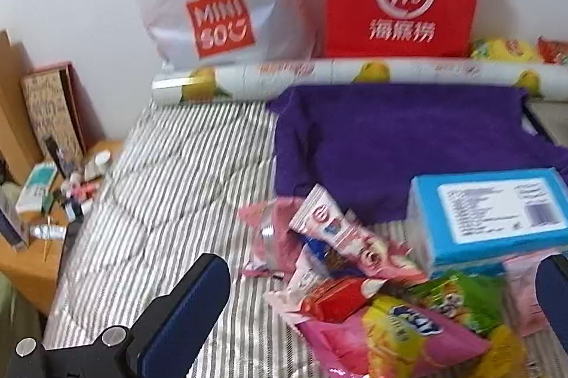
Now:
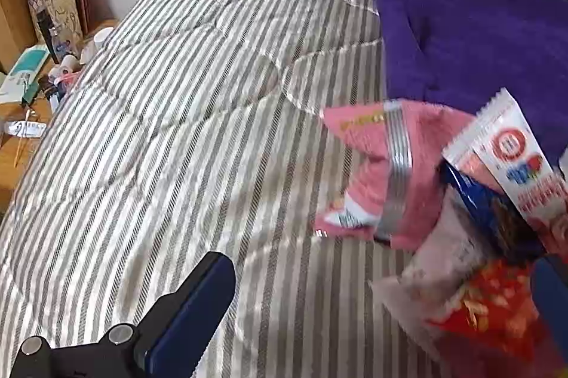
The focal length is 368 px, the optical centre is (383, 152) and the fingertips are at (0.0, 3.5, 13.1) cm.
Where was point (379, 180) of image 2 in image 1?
[261, 242]
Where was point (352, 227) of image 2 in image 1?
[256, 270]
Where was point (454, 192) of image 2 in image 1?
[304, 244]
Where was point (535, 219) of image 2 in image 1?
[349, 254]
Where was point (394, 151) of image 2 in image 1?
[264, 226]
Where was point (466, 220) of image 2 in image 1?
[313, 259]
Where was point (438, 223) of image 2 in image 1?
[296, 262]
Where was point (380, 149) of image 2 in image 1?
[260, 226]
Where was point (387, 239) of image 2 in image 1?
[280, 276]
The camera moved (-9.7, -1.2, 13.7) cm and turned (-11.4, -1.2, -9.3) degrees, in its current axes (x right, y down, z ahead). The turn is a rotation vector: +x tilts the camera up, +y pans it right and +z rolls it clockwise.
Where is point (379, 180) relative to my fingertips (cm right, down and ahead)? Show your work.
In image 1: (261, 242)
Lens distortion: too large to triangulate
Depth by eye: about 15.5 cm
Right of the camera = (x - centre x) * depth / focal length = (379 - 383) * 15.5 / 368 = -0.2 cm
Down from the camera = (y - centre y) * depth / focal length = (180 - 152) * 15.5 / 368 = 1.2 cm
Offset = (right, down, depth) - fingertips = (-0.2, 1.2, 15.5) - (0.0, 3.5, 13.1) = (-0.2, -2.3, 2.4) cm
Would the fingertips close on that exact spot? no
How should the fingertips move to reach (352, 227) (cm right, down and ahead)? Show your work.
In image 1: (256, 270)
Lens distortion: too large to triangulate
Depth by eye: about 17.7 cm
Right of the camera = (x - centre x) * depth / focal length = (352 - 383) * 17.7 / 368 = -1.5 cm
Down from the camera = (y - centre y) * depth / focal length = (227 - 152) * 17.7 / 368 = 3.6 cm
Offset = (right, down, depth) - fingertips = (-1.5, 3.6, 17.7) - (0.0, 3.5, 13.1) = (-1.5, 0.1, 4.6) cm
Would the fingertips close on that exact spot? no
